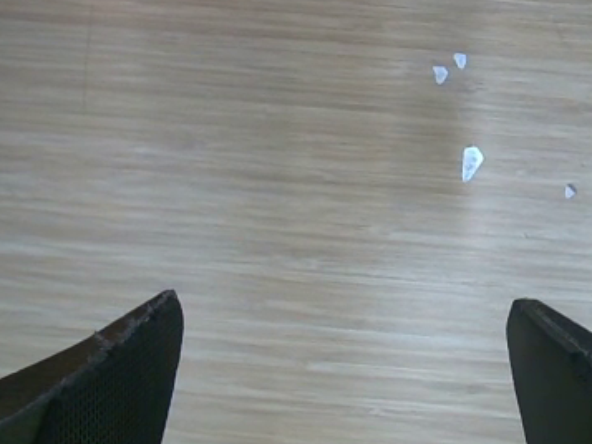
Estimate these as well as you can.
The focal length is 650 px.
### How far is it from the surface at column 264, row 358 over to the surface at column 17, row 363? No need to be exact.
123 mm

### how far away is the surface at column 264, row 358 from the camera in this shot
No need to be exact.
317 mm

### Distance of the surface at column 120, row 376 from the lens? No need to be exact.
110 mm

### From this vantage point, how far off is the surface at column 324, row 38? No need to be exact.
285 mm

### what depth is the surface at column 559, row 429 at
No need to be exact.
110 mm

